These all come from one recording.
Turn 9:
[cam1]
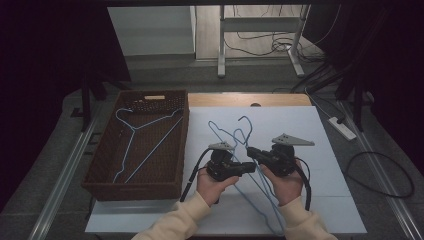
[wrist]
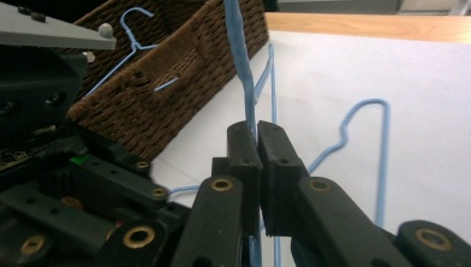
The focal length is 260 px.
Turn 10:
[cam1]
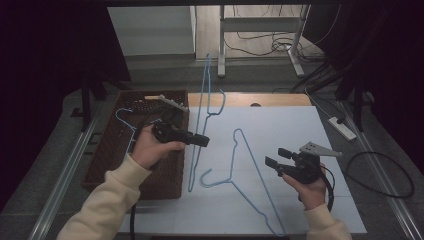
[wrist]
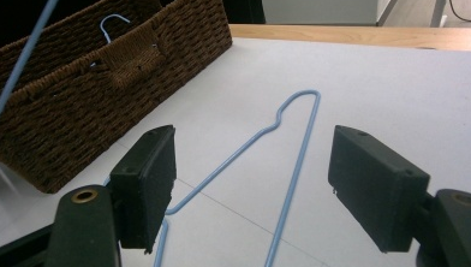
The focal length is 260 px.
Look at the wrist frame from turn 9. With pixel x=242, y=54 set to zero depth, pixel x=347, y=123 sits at 17.3 centimeters.
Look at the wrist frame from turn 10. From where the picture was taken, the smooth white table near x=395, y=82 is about 29.8 centimeters away.
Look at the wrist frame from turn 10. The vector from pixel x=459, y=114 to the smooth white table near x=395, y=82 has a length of 7.2 centimeters.
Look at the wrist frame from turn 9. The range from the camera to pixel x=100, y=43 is 11.0 centimeters.
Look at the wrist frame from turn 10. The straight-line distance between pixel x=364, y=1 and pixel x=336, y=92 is 150.9 centimeters.
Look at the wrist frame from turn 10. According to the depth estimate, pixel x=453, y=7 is 154.7 centimeters from the camera.
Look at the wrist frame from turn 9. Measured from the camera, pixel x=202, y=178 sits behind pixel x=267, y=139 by 19.9 centimeters.
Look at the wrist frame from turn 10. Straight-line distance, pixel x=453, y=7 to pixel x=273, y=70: 180.7 centimeters.
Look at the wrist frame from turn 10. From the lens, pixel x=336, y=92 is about 30.9 centimeters away.
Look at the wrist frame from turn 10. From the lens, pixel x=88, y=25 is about 50.7 centimeters away.
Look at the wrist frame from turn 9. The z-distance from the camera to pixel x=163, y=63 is 29.0 centimeters.
